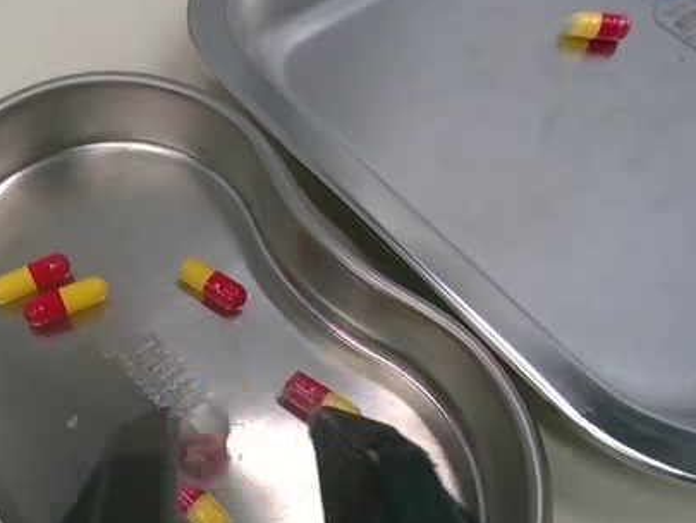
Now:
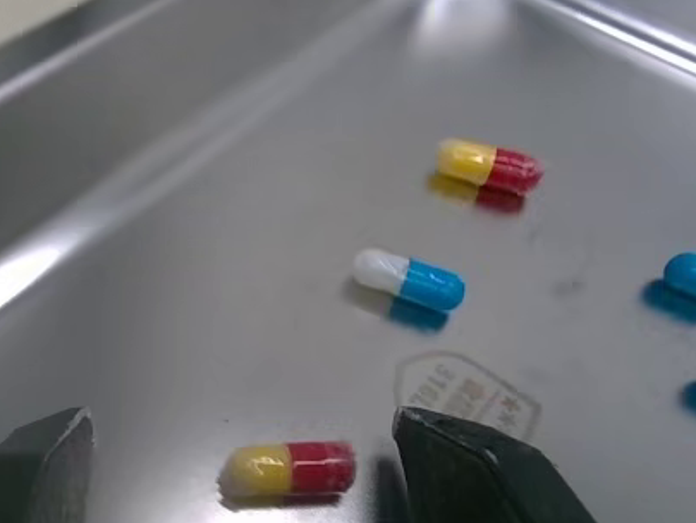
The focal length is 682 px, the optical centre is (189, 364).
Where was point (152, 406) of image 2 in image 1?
[525, 4]
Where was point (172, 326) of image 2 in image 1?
out of view
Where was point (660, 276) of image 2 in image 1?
out of view
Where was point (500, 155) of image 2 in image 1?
out of view
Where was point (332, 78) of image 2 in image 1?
out of view
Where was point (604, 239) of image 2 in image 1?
out of view
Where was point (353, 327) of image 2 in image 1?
out of view
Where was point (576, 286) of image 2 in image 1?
out of view
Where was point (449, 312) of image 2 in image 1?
out of view
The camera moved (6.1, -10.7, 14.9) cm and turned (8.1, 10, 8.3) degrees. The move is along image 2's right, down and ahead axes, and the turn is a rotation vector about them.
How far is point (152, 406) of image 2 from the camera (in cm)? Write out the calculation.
Match in image 1: (525, 4)
Lens distortion: small
With the camera's turn undone = (525, 4) rotated by (-8.1, -10, -8.3) degrees = (331, 105)
Disparity in y = 105 - 406 = -301 px
Pixels from centre = 105 - 364 = -259 px
Depth = (focal length * move down - pixels from centre * move ahead) / disparity = (682 * (-10.7) - (-259) * 14.9) / (-301) = (-7297.4 - (-3859.1)) / (-301) = -3438.3 / (-301) = 11.4 cm
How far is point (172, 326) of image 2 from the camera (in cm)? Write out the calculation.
Match in image 1: out of view, so can't triangulate
Depth by eye: about 12.0 cm
